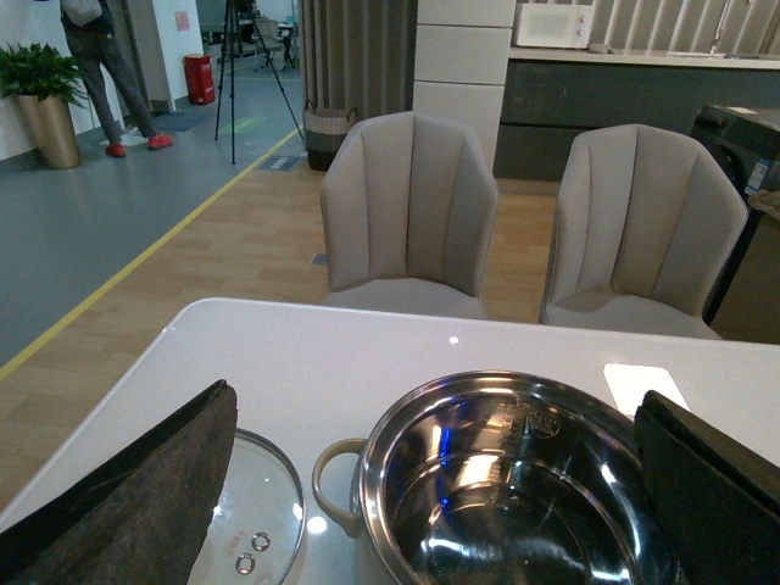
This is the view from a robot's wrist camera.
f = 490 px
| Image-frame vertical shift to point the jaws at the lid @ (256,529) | down |
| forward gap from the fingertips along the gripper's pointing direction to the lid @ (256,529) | 21.2 cm |
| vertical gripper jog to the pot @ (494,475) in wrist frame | down 30.0 cm |
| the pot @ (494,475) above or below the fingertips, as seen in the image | below |
